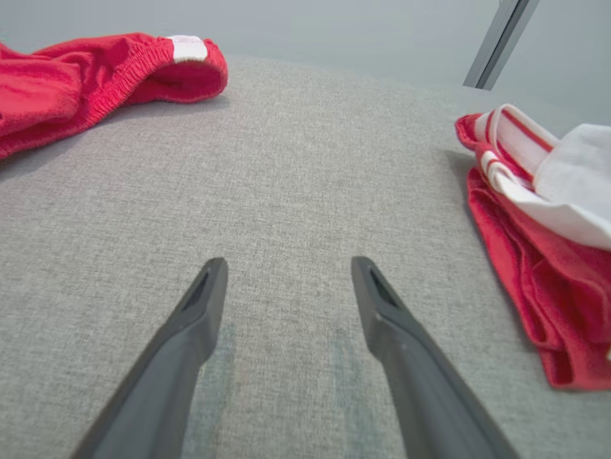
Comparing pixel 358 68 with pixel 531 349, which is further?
pixel 358 68

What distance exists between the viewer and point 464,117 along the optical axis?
20.4 centimetres

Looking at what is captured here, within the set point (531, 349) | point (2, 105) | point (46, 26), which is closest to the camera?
point (531, 349)

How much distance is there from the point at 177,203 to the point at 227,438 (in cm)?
11.6

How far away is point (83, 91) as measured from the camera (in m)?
0.21

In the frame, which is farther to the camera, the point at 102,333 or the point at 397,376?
the point at 102,333

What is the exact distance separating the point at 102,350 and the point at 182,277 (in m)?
0.04

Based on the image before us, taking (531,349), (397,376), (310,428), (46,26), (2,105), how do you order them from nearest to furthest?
(397,376) < (310,428) < (531,349) < (2,105) < (46,26)

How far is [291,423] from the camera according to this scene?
0.11m

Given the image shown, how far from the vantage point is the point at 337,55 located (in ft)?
2.04

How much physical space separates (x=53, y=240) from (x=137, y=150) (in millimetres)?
77

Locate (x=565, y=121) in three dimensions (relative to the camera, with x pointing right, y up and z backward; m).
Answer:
(0.266, 0.111, -0.319)

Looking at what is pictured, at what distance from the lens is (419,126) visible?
0.26m

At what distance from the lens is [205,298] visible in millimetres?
83

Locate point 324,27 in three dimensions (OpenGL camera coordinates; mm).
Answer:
(34, 374, -587)

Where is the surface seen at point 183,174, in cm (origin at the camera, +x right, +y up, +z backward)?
(-7.2, 3.2, -18.3)

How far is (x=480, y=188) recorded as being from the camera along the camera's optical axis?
18.5 centimetres

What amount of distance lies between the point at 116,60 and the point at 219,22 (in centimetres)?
46.1

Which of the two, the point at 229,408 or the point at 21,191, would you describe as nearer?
the point at 229,408

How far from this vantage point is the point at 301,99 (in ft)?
0.88

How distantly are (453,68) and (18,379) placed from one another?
757mm

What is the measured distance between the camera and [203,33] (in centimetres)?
59.7
